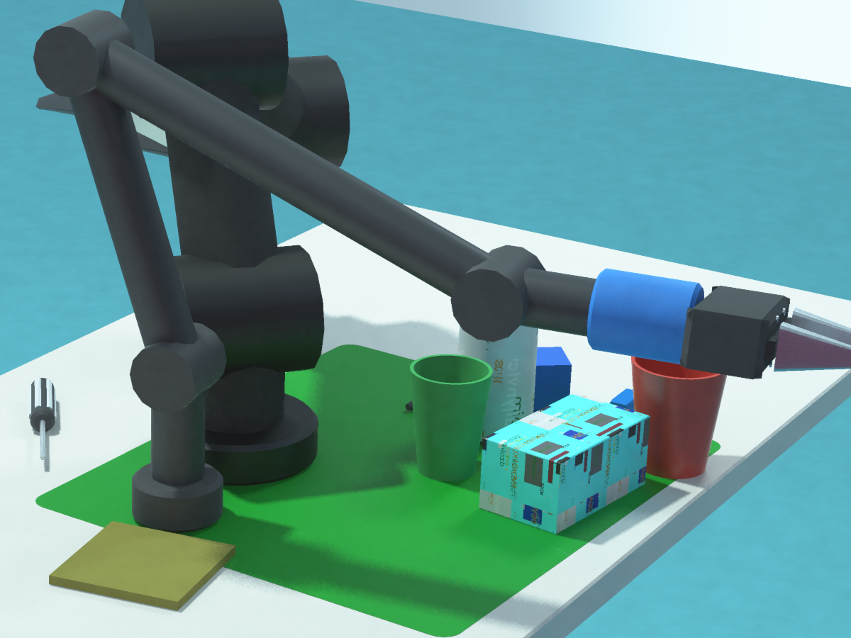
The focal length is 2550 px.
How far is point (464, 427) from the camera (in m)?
2.049
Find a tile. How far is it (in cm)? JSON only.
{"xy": [143, 565], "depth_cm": 188.4}
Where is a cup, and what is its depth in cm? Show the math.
Position in the image: (449, 413)
Edge pixels: (451, 354), (451, 480)
Span in the image = 480 - 354 = 126 px
Real span ≈ 10.5 cm
Depth = focal length × real span / span in the image = 2550 × 10.5 / 126 = 212.5 cm
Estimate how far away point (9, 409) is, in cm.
217.3
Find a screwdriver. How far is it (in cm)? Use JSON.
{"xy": [42, 409], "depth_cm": 212.0}
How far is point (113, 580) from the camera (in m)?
1.858
